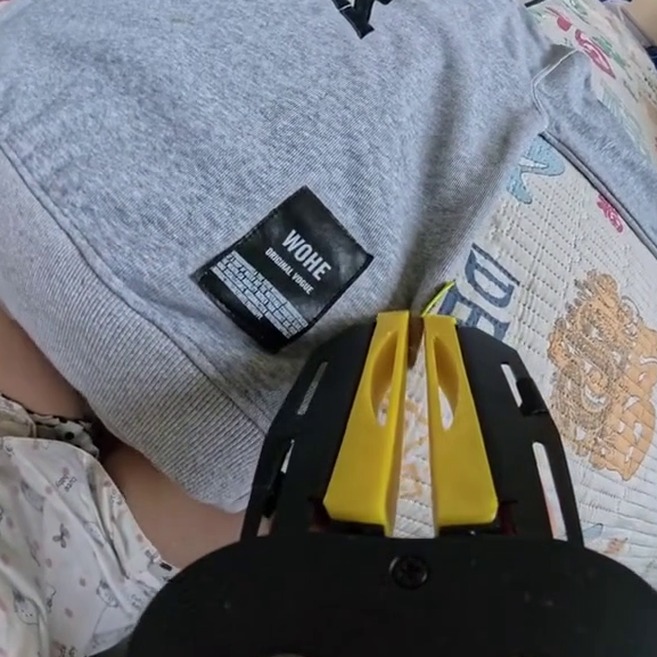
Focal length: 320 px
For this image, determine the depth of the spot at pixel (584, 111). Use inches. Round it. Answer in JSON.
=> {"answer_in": 14}
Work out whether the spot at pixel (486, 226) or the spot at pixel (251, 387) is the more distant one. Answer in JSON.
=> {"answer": "spot at pixel (486, 226)"}
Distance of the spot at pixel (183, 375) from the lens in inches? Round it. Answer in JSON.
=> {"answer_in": 8}
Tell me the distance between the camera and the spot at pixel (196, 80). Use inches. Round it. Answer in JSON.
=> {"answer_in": 8}
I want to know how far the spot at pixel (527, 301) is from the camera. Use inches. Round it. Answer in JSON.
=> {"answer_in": 10}
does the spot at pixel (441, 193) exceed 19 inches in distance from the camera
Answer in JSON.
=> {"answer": false}
